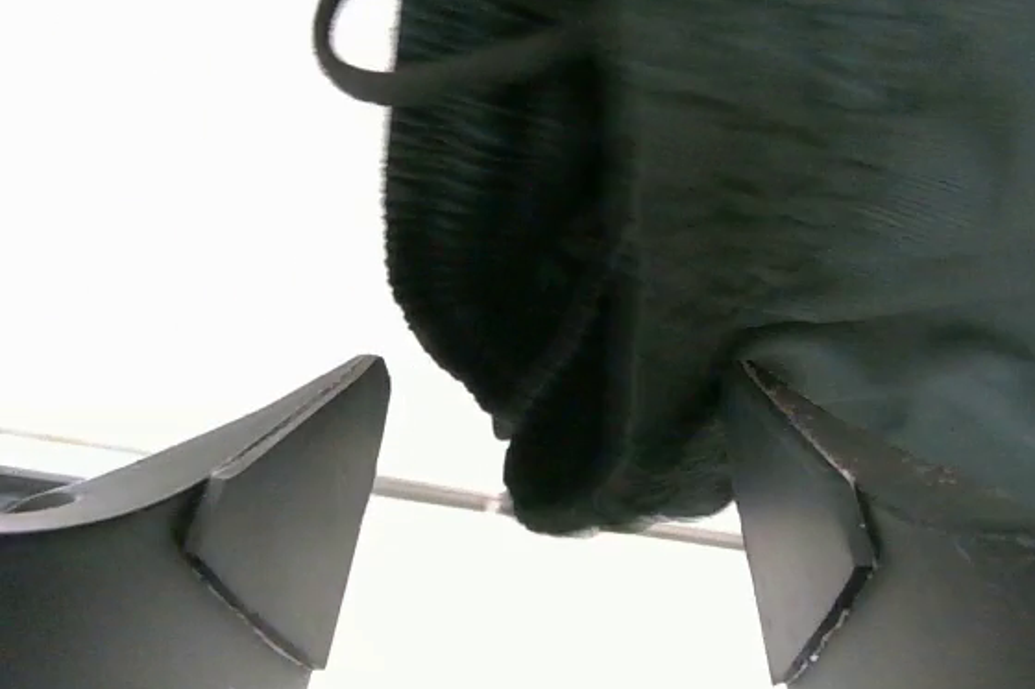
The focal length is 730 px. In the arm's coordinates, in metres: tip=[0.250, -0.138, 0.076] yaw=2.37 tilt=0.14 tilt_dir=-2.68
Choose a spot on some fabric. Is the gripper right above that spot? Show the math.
Fabric: at (860, 146)
Where the gripper would land: (550, 337)
Gap right in the picture ~ 0.063 m
Gap up in the picture ~ 0.037 m
Picture right, in the arm's axes = (cos(yaw), sin(yaw)) = (cos(2.37), sin(2.37)) = (-0.717, 0.697)
Picture up, in the arm's axes = (-sin(yaw), cos(yaw)) = (-0.697, -0.717)
Move = gap right * picture right + gap up * picture up = 0.063 * (-0.717, 0.697) + 0.037 * (-0.697, -0.717) = (-0.071, 0.017) m
Target = tip + move = (0.250, -0.138) + (-0.071, 0.017) = (0.179, -0.121) m
Distance to move = sqrt((-0.071)**2 + 0.017**2) = 0.073 m
Lined up (within 0.02 m)? 0.073 >= 0.02, so no
